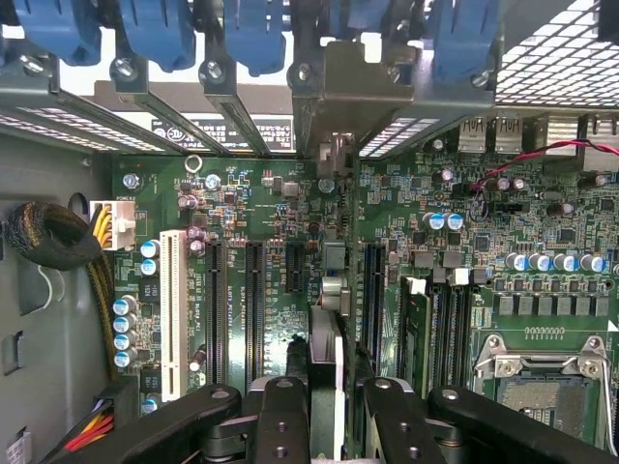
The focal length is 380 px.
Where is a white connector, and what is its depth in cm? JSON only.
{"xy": [174, 310], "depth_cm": 19.0}
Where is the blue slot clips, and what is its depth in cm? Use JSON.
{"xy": [256, 34], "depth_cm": 7.5}
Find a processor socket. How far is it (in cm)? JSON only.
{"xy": [542, 386], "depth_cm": 20.5}
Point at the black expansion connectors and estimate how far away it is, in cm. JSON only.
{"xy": [254, 300], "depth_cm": 20.0}
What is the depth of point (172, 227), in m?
0.20
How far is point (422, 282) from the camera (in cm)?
18.2
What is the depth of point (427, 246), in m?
0.20
